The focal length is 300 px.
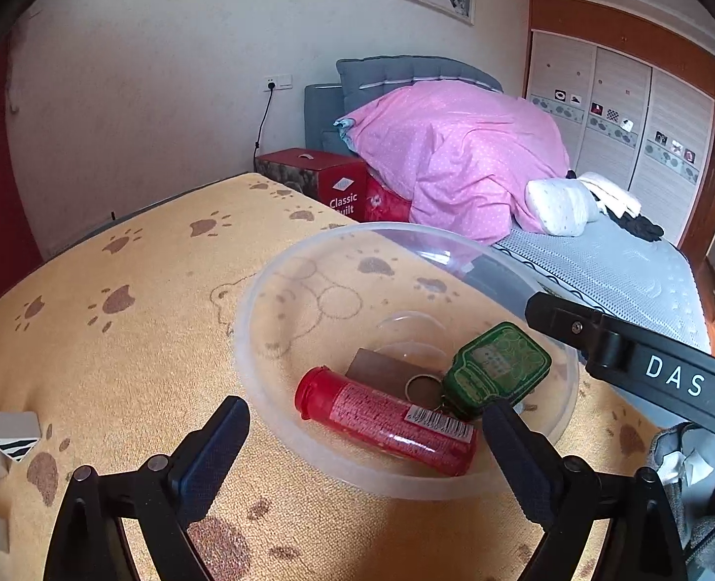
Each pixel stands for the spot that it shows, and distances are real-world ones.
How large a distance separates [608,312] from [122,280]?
1.151 metres

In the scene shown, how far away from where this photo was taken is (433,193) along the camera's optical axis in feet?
3.521

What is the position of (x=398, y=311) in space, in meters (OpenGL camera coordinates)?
(0.032, -0.016, -0.232)

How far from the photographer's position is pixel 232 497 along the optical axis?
11.8cm

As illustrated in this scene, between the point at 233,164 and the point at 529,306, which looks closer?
the point at 529,306

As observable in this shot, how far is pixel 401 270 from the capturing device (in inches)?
10.82

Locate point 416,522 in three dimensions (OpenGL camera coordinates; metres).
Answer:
(0.029, -0.112, -0.115)

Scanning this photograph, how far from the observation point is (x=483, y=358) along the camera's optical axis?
0.147 m

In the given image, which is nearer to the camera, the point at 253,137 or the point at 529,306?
the point at 529,306

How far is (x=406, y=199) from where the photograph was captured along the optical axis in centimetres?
123.7

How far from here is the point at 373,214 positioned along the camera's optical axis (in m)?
1.381

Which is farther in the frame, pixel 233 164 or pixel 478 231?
pixel 233 164

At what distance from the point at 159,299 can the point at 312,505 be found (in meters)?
0.213

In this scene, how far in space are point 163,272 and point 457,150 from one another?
101.4cm

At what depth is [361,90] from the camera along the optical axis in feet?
4.412

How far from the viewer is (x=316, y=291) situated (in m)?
0.247

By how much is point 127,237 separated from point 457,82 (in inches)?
65.53

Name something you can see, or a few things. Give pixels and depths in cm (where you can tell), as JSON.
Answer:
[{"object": "clear plastic bowl", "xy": [266, 295]}, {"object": "ring", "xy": [409, 382]}, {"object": "grey bag", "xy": [699, 497]}, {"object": "yellow paw-print cloth", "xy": [142, 354], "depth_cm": 18.2}, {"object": "red tube", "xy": [389, 423], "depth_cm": 12.7}, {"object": "green flat bottle", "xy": [497, 369], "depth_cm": 14.1}]
